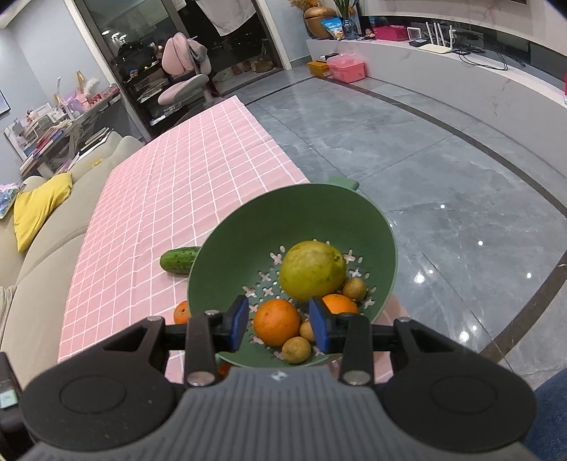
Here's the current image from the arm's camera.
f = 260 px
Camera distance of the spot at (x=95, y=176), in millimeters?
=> 1008mm
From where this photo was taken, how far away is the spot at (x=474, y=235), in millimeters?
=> 676mm
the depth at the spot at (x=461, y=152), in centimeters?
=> 90.8cm
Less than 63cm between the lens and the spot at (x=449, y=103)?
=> No
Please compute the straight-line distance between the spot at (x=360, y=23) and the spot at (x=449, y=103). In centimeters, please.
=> 114.7cm
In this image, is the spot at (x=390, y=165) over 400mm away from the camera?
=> Yes
